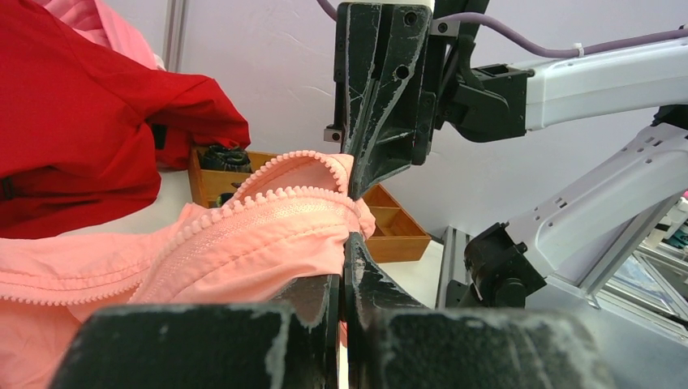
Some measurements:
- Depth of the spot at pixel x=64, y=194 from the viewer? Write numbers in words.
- thirty-eight centimetres
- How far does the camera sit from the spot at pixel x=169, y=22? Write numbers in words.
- seventy-six centimetres
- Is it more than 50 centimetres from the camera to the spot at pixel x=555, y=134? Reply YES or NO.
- YES
